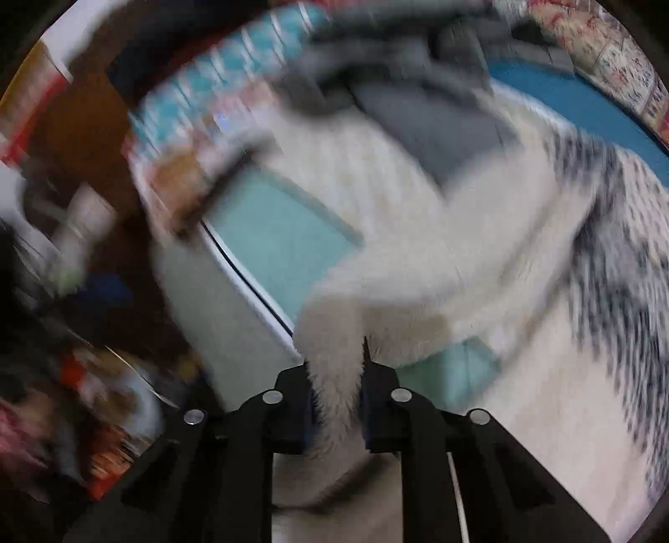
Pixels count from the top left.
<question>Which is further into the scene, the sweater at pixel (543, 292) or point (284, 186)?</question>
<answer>point (284, 186)</answer>
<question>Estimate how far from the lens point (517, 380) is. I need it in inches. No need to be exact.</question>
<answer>5 in</answer>
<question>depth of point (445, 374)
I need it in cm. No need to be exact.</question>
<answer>16 cm</answer>
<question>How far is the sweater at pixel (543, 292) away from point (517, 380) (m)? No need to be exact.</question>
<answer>0.07 m</answer>
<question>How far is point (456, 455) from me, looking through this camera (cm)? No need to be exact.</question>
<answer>6 cm</answer>
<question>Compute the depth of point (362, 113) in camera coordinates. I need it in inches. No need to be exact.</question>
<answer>10 in</answer>
